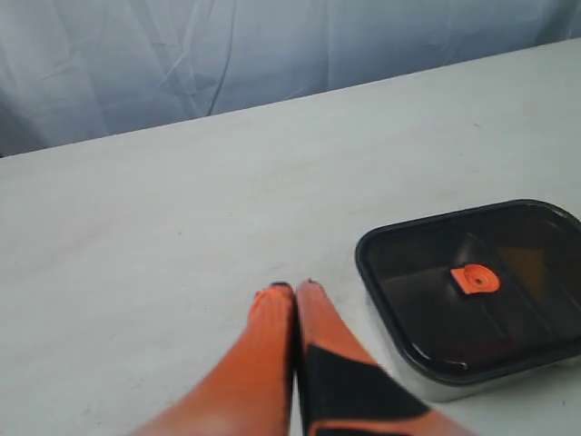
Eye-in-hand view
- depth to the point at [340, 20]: 30 inches
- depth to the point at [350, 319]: 17 inches
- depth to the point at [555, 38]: 38 inches
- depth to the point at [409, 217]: 21 inches
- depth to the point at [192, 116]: 31 inches
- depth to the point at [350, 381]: 3 inches
